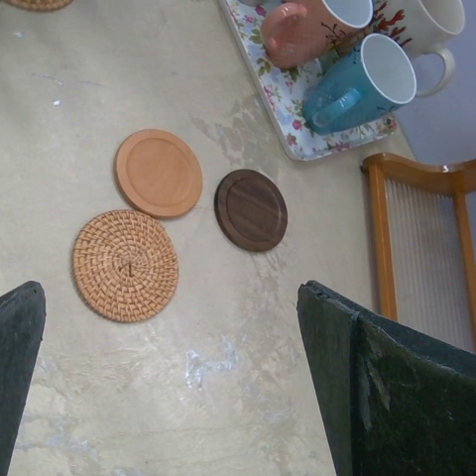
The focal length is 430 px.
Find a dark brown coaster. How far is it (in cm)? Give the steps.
Position in the image: (250, 208)
Endpoints: (250, 171), (250, 250)
Size in pixels = 250 - 171 = 79 px
True size: about 8.7 cm
Depth = focal length * true size / size in pixels = 430 * 8.7 / 79 = 47.4 cm
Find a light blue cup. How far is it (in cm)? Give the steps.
Position in the image: (367, 84)
Endpoints: (335, 63), (381, 115)
Size in pixels = sqrt((381 - 335)^2 + (115 - 63)^2) = 69 px
True size: about 7.4 cm
Depth = focal length * true size / size in pixels = 430 * 7.4 / 69 = 46.1 cm
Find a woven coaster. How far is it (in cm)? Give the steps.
Position in the image: (125, 253)
Endpoints: (125, 210), (125, 321)
Size in pixels = 321 - 210 = 111 px
True size: about 9.8 cm
Depth = focal length * true size / size in pixels = 430 * 9.8 / 111 = 38.0 cm
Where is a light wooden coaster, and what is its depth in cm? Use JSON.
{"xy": [157, 166], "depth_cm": 41.2}
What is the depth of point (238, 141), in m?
0.472
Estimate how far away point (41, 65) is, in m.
0.389
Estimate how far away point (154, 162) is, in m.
0.412
